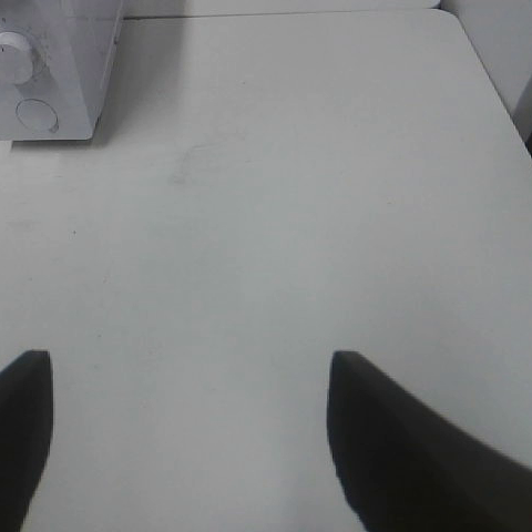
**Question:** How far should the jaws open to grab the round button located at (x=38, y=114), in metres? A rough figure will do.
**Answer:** About 0.04 m across.

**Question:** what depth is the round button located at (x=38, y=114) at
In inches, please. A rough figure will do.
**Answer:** Its depth is about 20 in.

